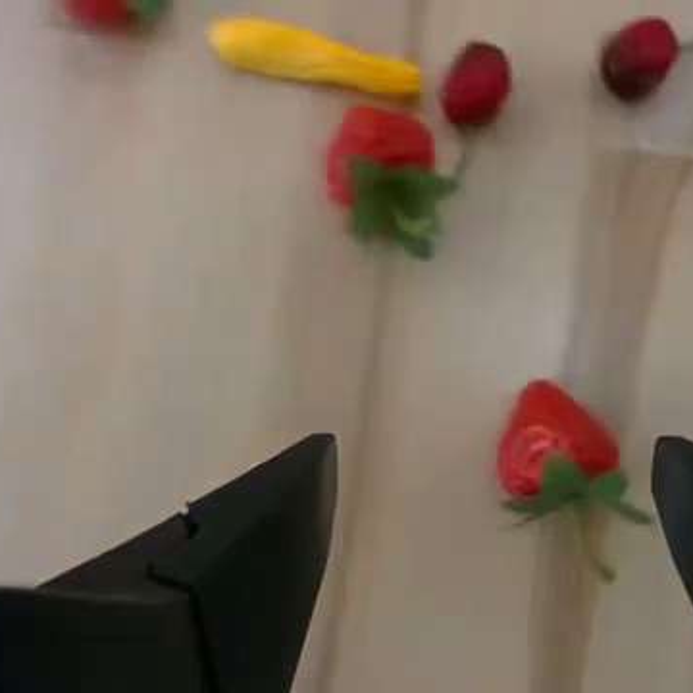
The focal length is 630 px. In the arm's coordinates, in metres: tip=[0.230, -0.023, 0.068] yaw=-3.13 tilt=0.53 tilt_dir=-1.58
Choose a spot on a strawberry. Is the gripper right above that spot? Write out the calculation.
Strawberry: at (553, 447)
Spot straight below the gripper: (473, 463)
Offset right in the image: about 0.019 m
Offset up in the image: about 0.004 m
Image right, in the arm's axes = (cos(yaw), sin(yaw)) = (cos(-3.13), sin(-3.13)) = (-1.000, -0.012)
Image up, in the arm's axes = (-sin(yaw), cos(yaw)) = (0.012, -1.000)
Move = offset right * image right + offset up * image up = 0.019 * (-1.000, -0.012) + 0.004 * (0.012, -1.000) = (-0.019, -0.004) m
New position = tip + move = (0.230, -0.023) + (-0.019, -0.004) = (0.211, -0.027) m
Length of the move = sqrt((-0.019)^2 + (-0.004)^2) = 0.019 m
Lined up (within 0.02 m)? 0.019 < 0.02, so yes
